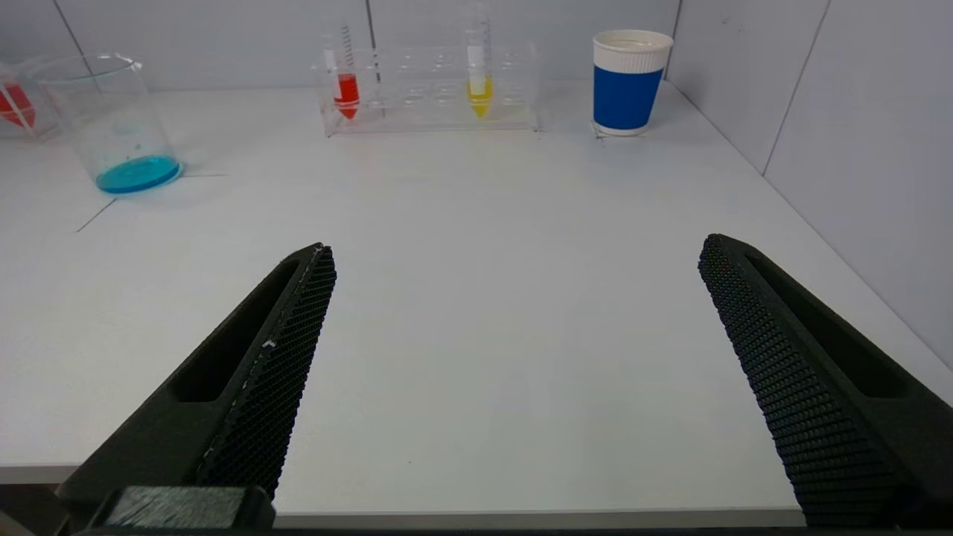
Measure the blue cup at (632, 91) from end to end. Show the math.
Real size ≈ 11.0 cm
Opposite edges: (632, 135), (633, 30)
Size in the image = √((633 - 632)² + (135 - 30)²) = 105 px
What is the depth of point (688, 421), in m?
0.241
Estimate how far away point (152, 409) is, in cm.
7.6
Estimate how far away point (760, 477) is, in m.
0.216
